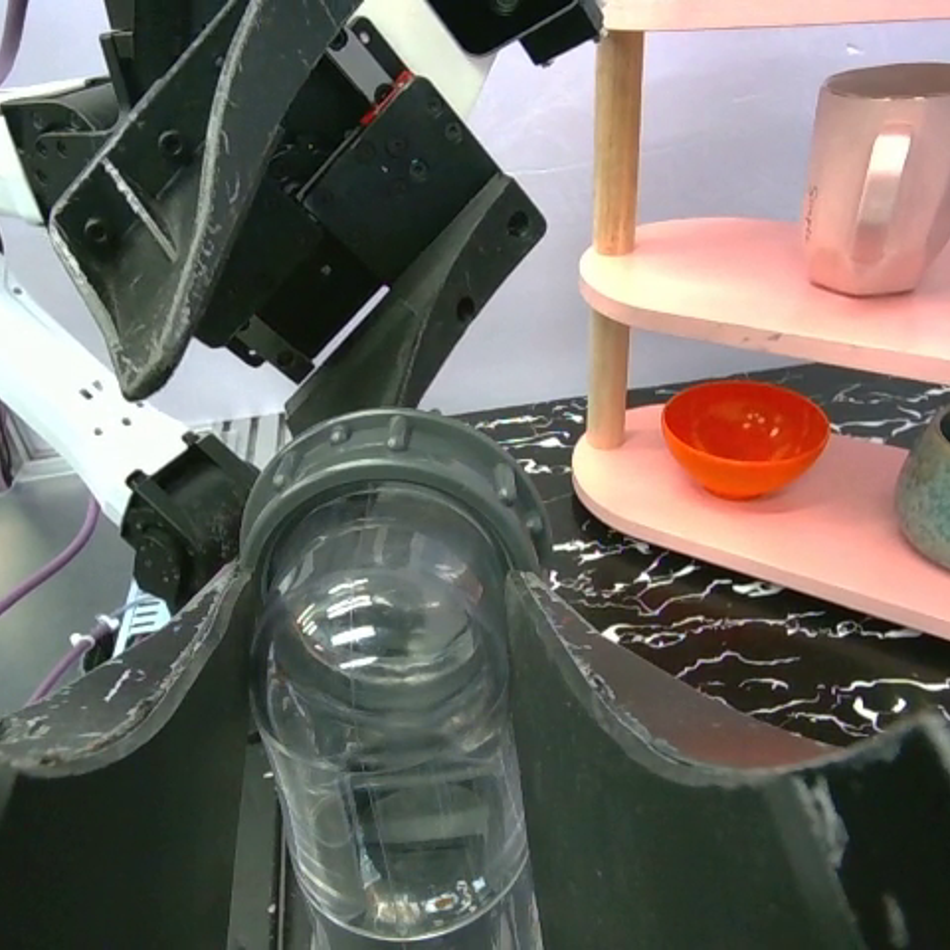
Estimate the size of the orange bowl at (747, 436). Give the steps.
Actual size ~ 10.6 cm
Opposite edges: (665, 440), (826, 440)
Size in the image = 826 - 665 = 161 px
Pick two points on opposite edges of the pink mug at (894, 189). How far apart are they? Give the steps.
Actual size ~ 11.8 cm
Opposite edges: (880, 293), (913, 64)
Size in the image = sqrt((913 - 880)**2 + (293 - 64)**2) = 231 px
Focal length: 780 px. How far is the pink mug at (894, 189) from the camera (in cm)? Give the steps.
Depth = focal length * actual size / size in the image = 780 * 11.8 / 231 = 39.8 cm
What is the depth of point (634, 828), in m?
0.065
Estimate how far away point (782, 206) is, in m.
0.711
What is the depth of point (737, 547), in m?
0.533
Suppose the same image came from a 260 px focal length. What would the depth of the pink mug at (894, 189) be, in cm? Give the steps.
Depth = focal length * actual size / size in the image = 260 * 11.8 / 231 = 13.3 cm
